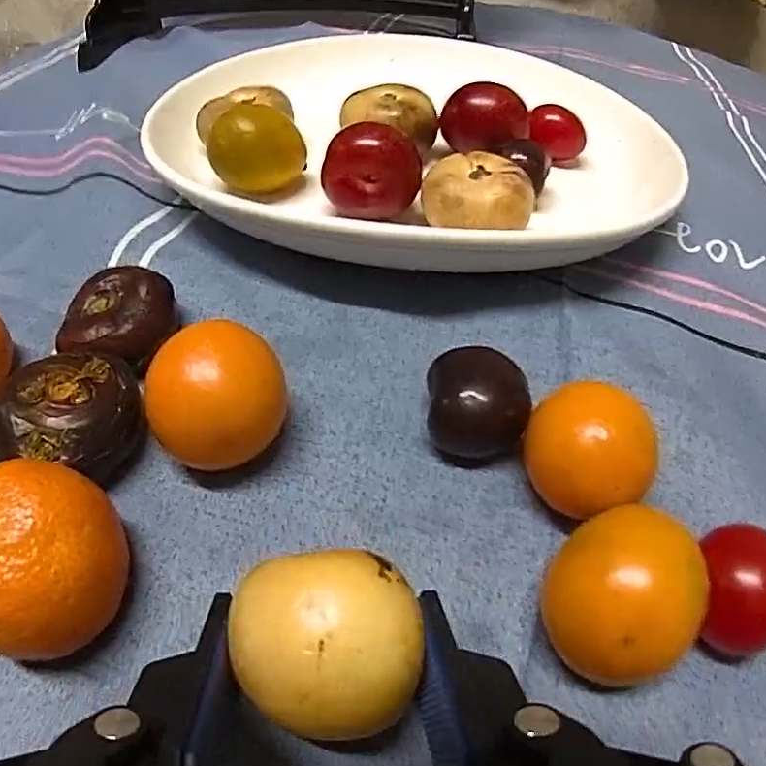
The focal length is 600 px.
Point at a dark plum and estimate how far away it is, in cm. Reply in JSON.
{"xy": [476, 400], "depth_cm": 14.8}
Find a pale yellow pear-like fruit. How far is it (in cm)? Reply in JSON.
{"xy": [326, 644], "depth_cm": 9.4}
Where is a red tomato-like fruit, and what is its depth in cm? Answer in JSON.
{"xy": [749, 589], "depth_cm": 10.8}
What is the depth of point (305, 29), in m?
0.434
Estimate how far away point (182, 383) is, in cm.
14.1
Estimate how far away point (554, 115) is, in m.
0.240
